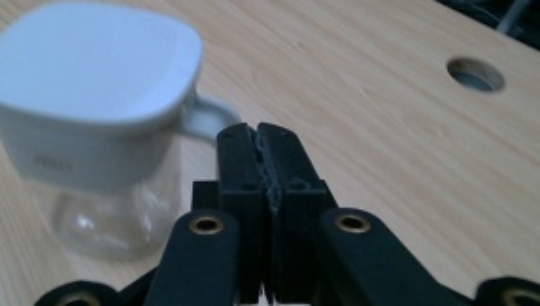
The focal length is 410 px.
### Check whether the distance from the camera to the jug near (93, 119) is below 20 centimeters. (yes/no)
yes

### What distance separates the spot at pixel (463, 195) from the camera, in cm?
29.3

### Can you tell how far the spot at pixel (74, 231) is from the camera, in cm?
22.4

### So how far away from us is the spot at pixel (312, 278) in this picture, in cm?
8.0

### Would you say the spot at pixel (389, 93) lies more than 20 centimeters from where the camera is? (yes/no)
yes

